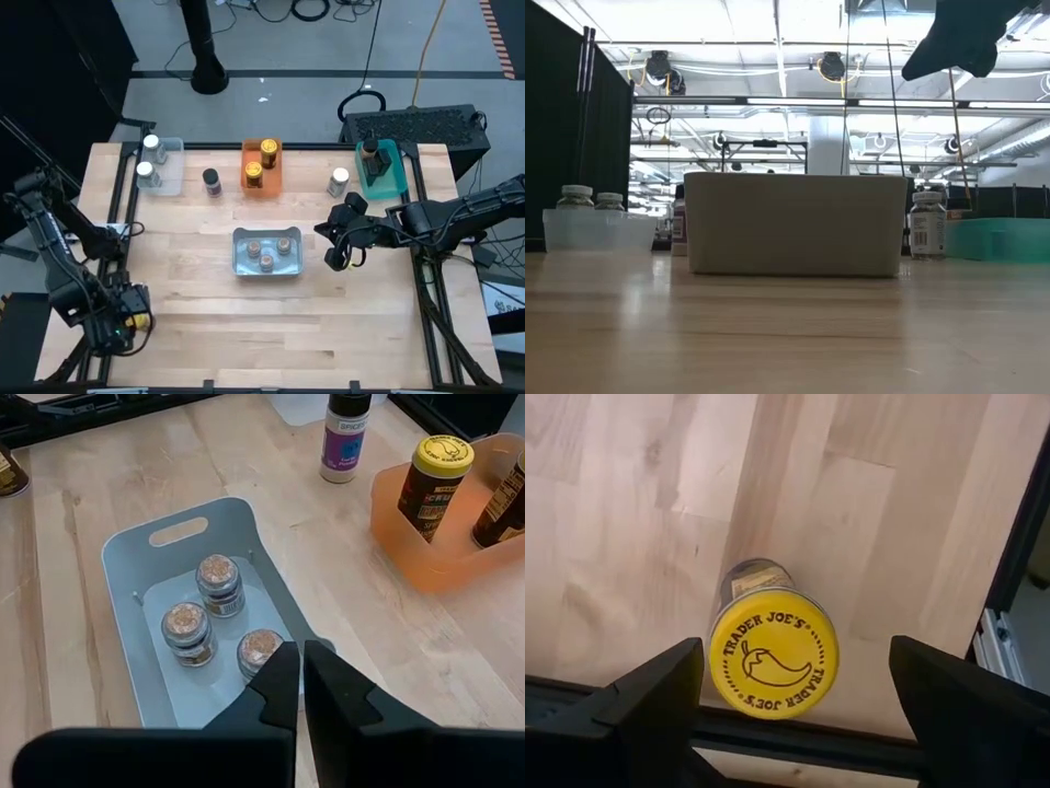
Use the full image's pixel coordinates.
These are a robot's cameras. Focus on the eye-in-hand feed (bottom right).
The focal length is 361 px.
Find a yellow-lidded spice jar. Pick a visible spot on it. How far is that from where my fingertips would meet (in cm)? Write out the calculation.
Where the fingertips would meet: at (791, 654), depth: about 11.0 cm
Yellow-lidded spice jar: at (771, 652), depth: about 13.1 cm
Ahead = object depth - fingertip depth = 13.1 - 11.0 = 2.1 cm
Right of the fingertips: about -0.5 cm
Down from the fingertips: about 0.3 cm
Straight-line distance = sqrt(ahead^2 + right^2 + down^2) = sqrt(2.1^2 + (-0.5)^2 + 0.3^2) = 2.2 cm
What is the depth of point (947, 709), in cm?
7.7
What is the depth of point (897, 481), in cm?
22.6
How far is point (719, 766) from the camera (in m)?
0.26
